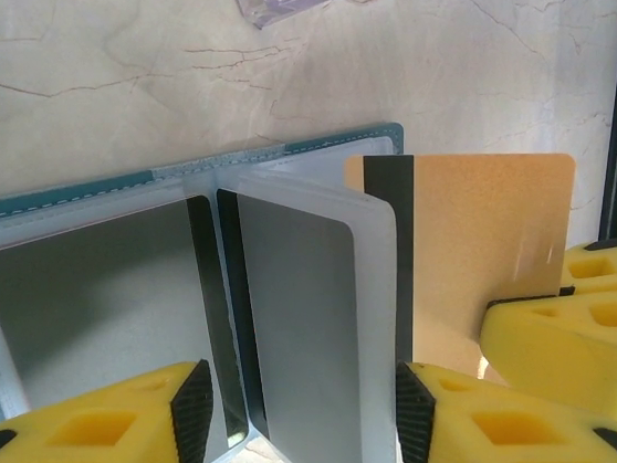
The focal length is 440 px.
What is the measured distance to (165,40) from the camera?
4.33 inches

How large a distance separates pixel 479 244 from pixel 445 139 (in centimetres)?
10.1

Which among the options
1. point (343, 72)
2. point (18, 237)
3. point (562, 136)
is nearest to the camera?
point (18, 237)

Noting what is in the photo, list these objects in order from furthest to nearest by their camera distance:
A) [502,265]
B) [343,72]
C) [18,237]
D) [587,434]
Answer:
1. [343,72]
2. [502,265]
3. [18,237]
4. [587,434]

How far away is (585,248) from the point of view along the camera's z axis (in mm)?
127

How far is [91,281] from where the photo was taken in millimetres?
102

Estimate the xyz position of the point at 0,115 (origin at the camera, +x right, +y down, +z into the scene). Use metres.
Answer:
(-0.067, -0.025, 0.091)

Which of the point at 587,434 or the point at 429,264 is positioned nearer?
the point at 587,434

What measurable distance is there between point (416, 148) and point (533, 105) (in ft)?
0.354

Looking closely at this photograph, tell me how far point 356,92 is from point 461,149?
77 mm

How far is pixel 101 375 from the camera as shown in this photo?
0.108 metres

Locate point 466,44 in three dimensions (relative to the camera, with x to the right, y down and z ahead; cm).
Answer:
(7.1, -8.4, 19.2)

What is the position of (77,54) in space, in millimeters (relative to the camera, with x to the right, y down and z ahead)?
(-54, -41, 98)

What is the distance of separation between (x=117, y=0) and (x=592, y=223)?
14.83 inches

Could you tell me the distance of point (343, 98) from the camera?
0.503ft

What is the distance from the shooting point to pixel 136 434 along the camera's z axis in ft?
0.202

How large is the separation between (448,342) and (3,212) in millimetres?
115

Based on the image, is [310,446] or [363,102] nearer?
[310,446]

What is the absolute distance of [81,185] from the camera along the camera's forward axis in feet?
0.343

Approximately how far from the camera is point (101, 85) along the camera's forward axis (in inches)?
4.04

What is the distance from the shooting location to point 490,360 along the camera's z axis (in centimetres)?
11.6

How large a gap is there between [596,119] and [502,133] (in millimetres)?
135
